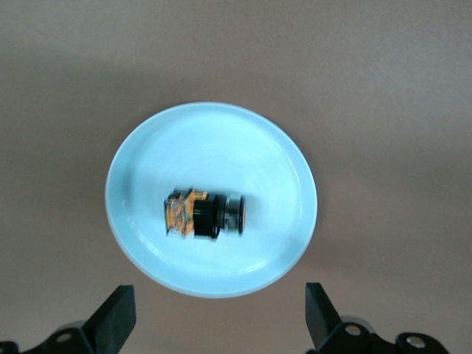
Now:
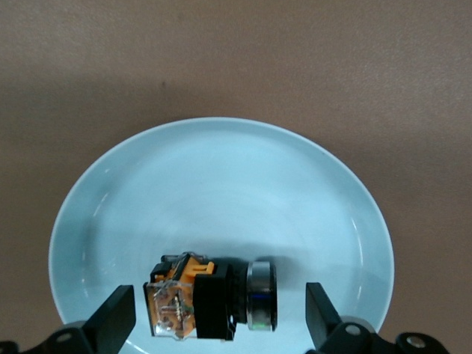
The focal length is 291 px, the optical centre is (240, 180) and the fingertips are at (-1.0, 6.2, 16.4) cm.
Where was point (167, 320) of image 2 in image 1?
[177, 223]
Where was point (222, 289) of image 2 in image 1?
[211, 208]
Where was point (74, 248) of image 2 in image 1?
[120, 182]
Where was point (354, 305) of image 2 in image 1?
[294, 228]
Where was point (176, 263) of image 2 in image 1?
[183, 192]
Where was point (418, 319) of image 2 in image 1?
[337, 242]
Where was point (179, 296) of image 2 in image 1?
[185, 210]
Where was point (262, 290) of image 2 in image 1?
[235, 209]
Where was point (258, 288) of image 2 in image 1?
[232, 209]
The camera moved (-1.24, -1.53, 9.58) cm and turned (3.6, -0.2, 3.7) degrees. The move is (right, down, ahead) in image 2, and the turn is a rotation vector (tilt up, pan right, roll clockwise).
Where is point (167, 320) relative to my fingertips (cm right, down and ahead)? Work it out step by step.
In image 1: (177, 223)
Lens distortion: small
With the camera's turn undone = (177, 223) rotated by (-3.6, 0.2, -3.7) degrees = (181, 246)
Parallax in y = 246 − 320 = -74 px
Pixels from centre = 246 − 180 = 66 px
Depth = (focal length × move down − pixels from centre × move ahead) ÷ parallax = (291 × (-1.53) − 66 × 9.58) ÷ (-74) = (-445.23 − 632.28) ÷ (-74) = -1077.51 ÷ (-74) = 14.6 cm
Right of the camera = (x − centre x) × depth ÷ focal length = (167 − 240) × 14.6 ÷ 291 = -3.7 cm
Down from the camera = (y − centre y) × depth ÷ focal length = (320 − 180) × 14.6 ÷ 291 = 7.0 cm
From the fingertips = (right, down, depth) − fingertips = (-3.7, 7.0, 14.6) − (-1.0, 6.2, 16.4) = (-2.7, 0.8, -1.8) cm
If I closed now, would that point be between the fingertips? maybe
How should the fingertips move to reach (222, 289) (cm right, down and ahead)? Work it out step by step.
In image 1: (211, 208)
Lens distortion: small
With the camera's turn undone = (211, 208) rotated by (-3.6, 0.2, -3.7) degrees = (214, 228)
Parallax in y = 228 − 289 = -61 px
Pixels from centre = 228 − 180 = 48 px
Depth = (focal length × move down − pixels from centre × move ahead) ÷ parallax = (291 × (-1.53) − 48 × 9.58) ÷ (-61) = (-445.23 − 459.84) ÷ (-61) = -905.07 ÷ (-61) = 14.8 cm
Right of the camera = (x − centre x) × depth ÷ focal length = (222 − 240) × 14.8 ÷ 291 = -0.9 cm
Down from the camera = (y − centre y) × depth ÷ focal length = (289 − 180) × 14.8 ÷ 291 = 5.5 cm
From the fingertips = (right, down, depth) − fingertips = (-0.9, 5.5, 14.8) − (-1.0, 6.2, 16.4) = (0.1, -0.7, -1.6) cm
If I closed now, would that point be between the fingertips? yes
